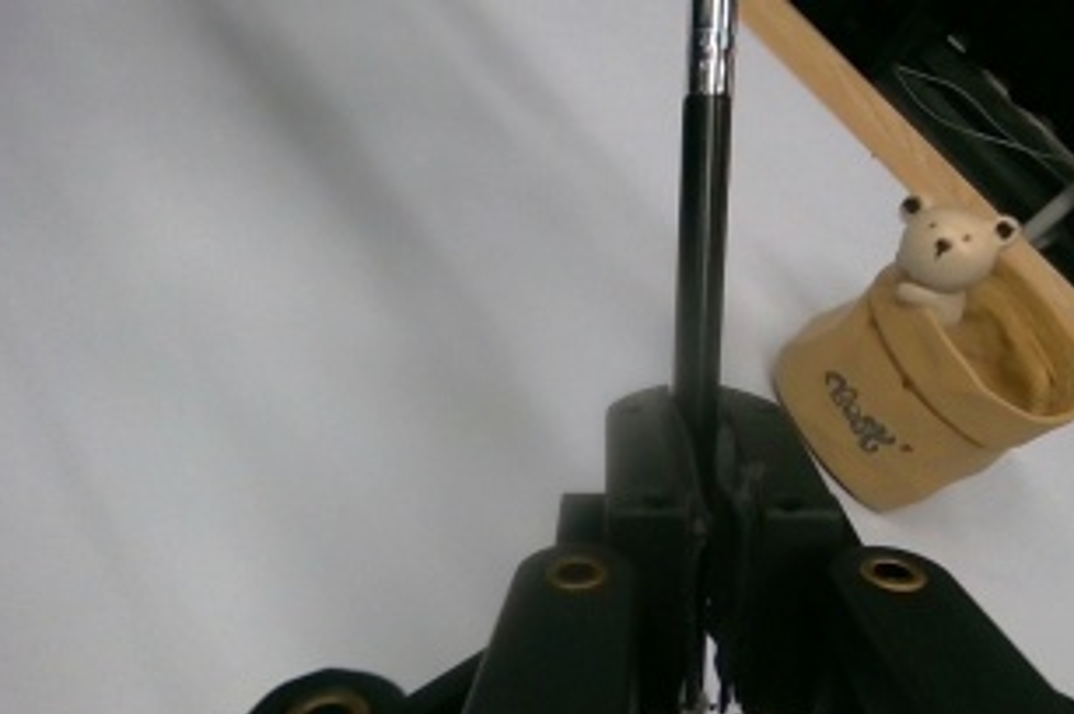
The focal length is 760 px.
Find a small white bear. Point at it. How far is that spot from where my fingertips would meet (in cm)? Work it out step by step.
Where the fingertips would meet: at (674, 463), depth ≈ 11.2 cm
Small white bear: at (953, 239), depth ≈ 22.5 cm
Ahead = object depth - fingertip depth = 22.5 - 11.2 = 11.3 cm
Right of the fingertips ≈ 9.2 cm
Down from the fingertips ≈ -6.0 cm
Straight-line distance = sqrt(ahead^2 + right^2 + down^2) = sqrt(11.3^2 + 9.2^2 + (-6.0)^2) = 15.8 cm
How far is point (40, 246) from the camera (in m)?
0.229
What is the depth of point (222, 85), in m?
0.284
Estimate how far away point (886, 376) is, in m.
0.254
